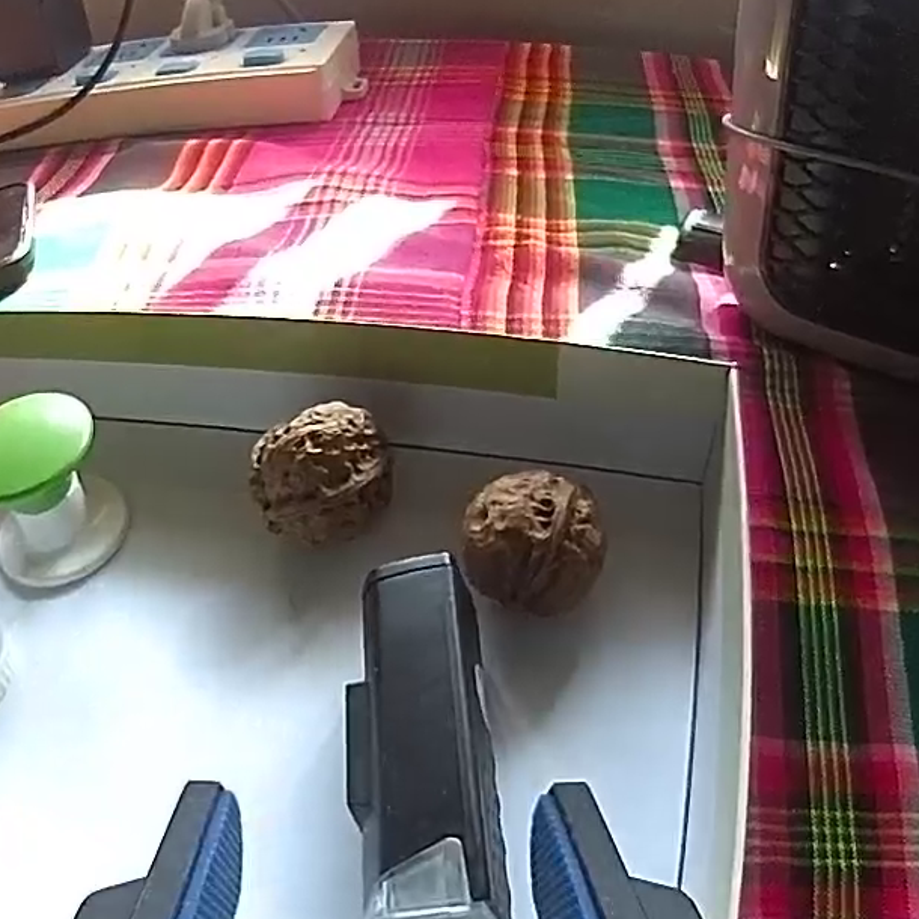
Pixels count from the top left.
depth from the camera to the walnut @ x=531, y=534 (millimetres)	169
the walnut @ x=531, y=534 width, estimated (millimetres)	27
